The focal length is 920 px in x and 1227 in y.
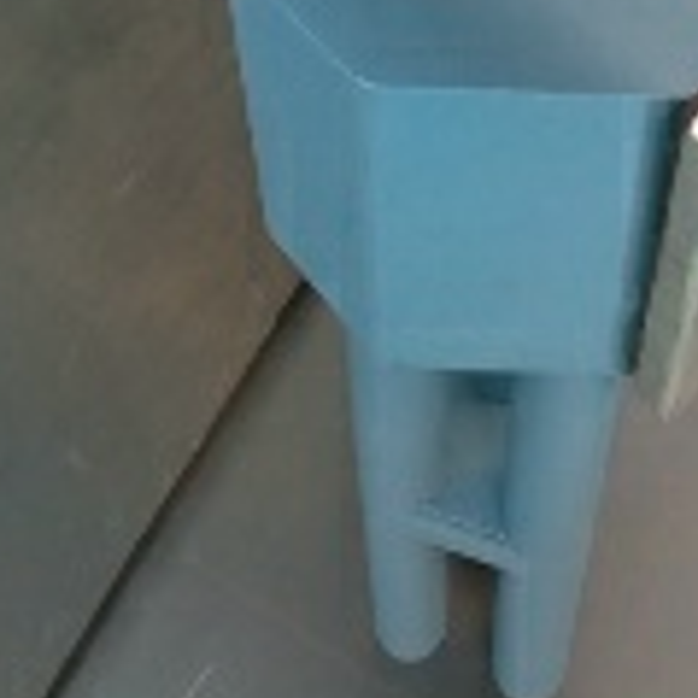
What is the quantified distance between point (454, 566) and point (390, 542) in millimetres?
52

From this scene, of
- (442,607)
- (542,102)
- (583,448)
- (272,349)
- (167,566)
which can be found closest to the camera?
(542,102)

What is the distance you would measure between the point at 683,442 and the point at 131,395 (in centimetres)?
15.3

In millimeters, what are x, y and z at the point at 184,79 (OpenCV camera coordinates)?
(-45, -56, 264)

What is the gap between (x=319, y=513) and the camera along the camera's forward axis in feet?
0.83

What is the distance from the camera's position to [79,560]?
0.771 ft

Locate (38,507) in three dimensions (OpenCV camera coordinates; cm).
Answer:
(-7.4, 2.9, 23.0)

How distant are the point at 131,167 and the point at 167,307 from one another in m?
0.03

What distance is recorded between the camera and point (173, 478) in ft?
0.82

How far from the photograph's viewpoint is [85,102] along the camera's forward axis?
0.808ft

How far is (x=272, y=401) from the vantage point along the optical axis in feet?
0.89

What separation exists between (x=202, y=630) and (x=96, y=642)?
2.6 centimetres

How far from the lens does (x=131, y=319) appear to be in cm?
24.9

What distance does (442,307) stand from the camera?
15.4cm

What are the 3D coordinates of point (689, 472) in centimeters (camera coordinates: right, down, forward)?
(9.7, 2.6, 25.1)

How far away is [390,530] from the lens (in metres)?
0.20

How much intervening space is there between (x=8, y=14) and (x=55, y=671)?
0.12 meters

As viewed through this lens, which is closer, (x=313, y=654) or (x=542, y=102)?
(x=542, y=102)

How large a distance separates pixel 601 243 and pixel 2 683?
0.16 meters

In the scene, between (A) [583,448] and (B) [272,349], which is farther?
(B) [272,349]

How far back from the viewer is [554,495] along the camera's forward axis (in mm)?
176

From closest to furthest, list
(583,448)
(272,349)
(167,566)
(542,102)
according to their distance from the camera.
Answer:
(542,102) → (583,448) → (167,566) → (272,349)

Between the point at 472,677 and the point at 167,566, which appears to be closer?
the point at 472,677
